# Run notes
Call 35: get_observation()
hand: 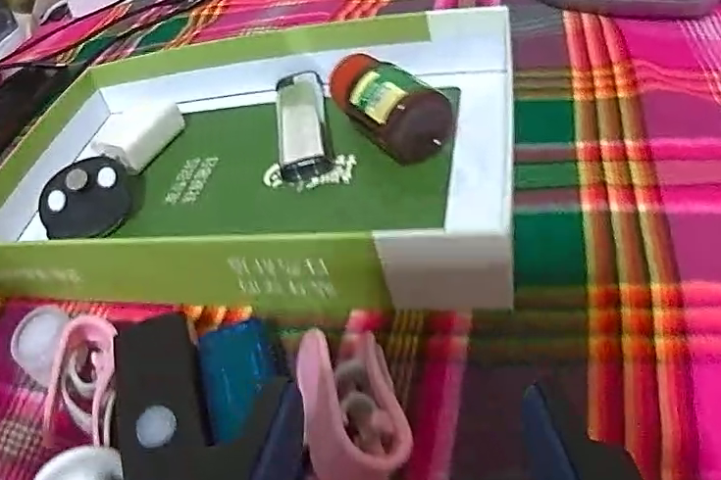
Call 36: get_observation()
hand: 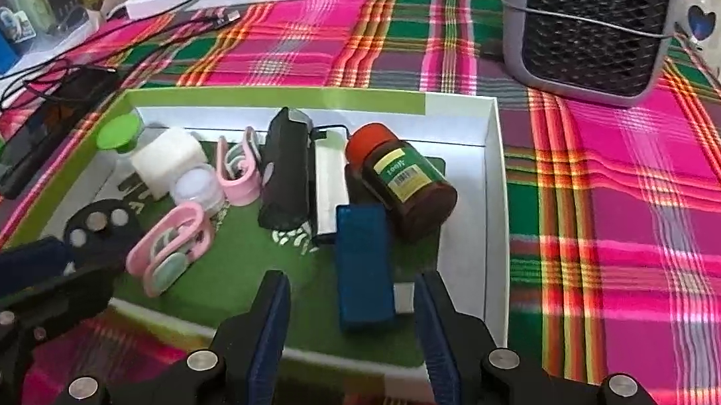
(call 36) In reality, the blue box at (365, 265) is 0.023 metres wide.
